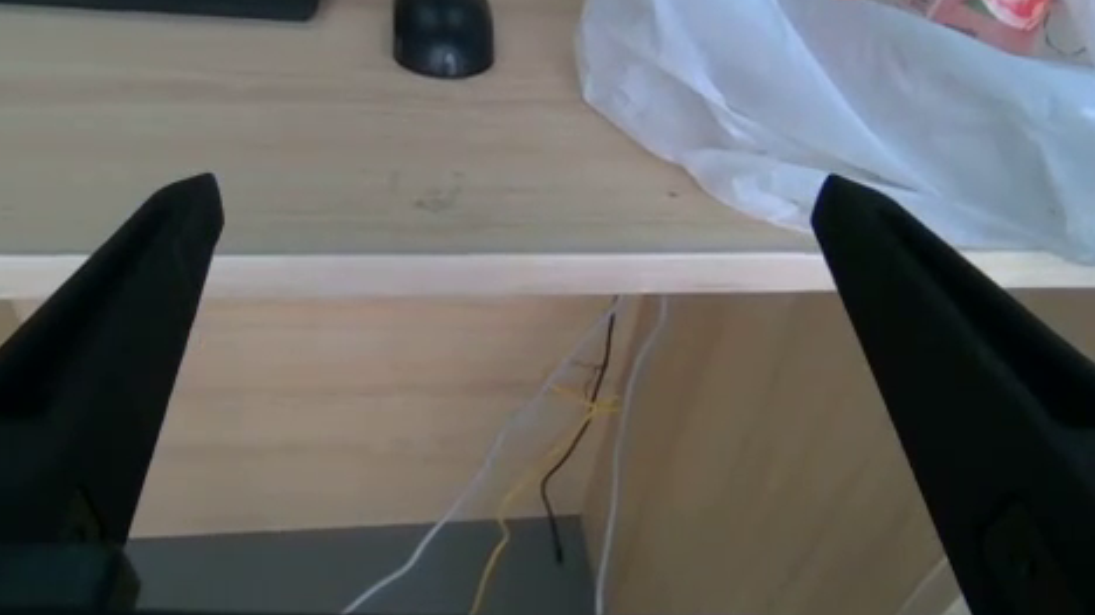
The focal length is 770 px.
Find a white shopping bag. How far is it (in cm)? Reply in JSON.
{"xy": [782, 85], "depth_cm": 28.9}
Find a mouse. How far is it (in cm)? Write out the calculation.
Pixel: (445, 17)
Edges: (394, 26), (492, 26)
Size in the image = 492 - 394 = 98 px
Physical size ≈ 4.9 cm
Distance = focal length × physical size / size in the image = 770 × 4.9 / 98 = 38.5 cm
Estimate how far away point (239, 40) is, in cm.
39.0
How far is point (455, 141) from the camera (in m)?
0.33
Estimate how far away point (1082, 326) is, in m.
0.39
